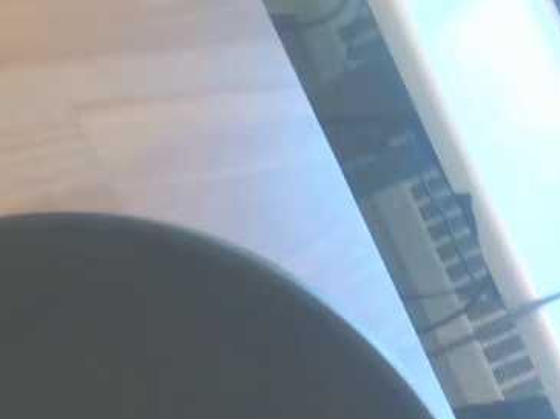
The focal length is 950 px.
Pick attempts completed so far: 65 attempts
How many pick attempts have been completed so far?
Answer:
65 attempts
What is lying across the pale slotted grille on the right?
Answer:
Some dark cables
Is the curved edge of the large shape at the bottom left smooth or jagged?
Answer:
Smooth
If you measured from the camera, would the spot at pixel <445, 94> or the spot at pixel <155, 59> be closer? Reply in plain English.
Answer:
The spot at pixel <155, 59>, by the look of it.
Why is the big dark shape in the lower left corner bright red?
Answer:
It isn't red; the big shape in the lower left corner is dark grey.
